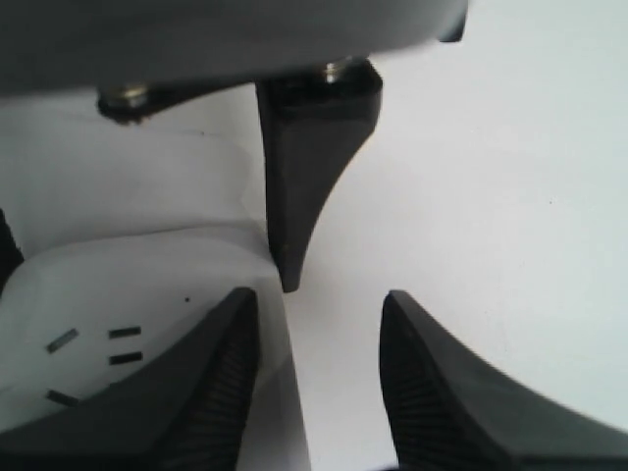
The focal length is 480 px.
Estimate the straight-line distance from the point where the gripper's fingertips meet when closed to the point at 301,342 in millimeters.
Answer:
24

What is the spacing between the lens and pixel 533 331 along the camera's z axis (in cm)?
15.6

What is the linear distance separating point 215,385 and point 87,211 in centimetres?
8.8

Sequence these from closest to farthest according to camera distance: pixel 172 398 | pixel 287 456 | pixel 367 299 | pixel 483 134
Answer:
1. pixel 172 398
2. pixel 287 456
3. pixel 367 299
4. pixel 483 134

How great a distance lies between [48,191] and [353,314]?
0.323ft

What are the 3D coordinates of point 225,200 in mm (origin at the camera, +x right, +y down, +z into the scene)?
(-28, -4, 152)

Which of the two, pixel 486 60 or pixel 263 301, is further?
pixel 486 60

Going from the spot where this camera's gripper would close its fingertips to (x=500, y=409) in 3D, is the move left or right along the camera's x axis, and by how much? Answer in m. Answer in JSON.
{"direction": "right", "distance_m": 0.024}

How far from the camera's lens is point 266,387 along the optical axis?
0.116 m

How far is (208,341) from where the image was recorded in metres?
0.088

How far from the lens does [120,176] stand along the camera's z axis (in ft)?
0.491

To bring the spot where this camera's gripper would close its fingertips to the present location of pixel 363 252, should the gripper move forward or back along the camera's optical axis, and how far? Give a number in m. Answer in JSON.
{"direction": "forward", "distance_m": 0.035}

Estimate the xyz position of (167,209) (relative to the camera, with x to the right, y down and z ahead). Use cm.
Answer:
(-4.5, -0.1, 14.8)

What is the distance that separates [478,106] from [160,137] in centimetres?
11.4

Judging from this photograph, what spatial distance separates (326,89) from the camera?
0.264 feet

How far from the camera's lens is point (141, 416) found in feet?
0.204

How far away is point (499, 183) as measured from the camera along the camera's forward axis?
17.2 centimetres

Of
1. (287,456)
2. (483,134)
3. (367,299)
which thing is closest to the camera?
(287,456)

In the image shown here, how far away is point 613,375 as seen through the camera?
155mm

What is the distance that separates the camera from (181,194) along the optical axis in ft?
0.492

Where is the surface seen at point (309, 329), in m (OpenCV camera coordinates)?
(-0.001, 0.034, 0.144)

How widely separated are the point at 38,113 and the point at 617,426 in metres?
0.203

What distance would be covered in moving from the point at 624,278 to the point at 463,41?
104mm

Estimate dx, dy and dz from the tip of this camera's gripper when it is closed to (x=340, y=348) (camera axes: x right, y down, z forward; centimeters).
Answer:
(0.6, 0.6, 2.4)

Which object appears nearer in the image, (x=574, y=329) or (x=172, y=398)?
(x=172, y=398)

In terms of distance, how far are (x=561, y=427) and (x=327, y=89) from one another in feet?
0.193
